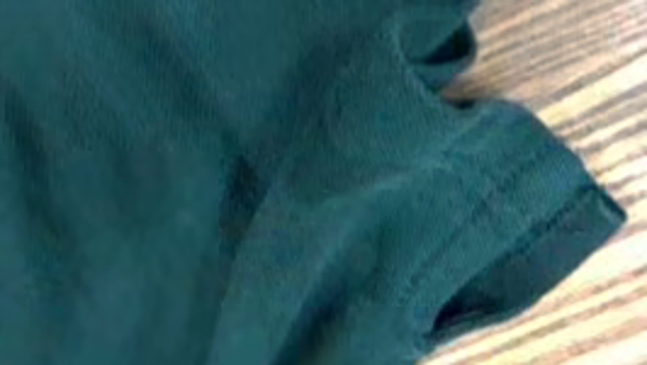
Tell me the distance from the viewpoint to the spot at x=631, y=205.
16.7 centimeters
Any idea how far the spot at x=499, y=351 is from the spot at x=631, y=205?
4.2 centimeters
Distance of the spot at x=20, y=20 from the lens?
17.1 centimeters
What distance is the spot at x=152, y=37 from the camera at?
16.8 centimeters
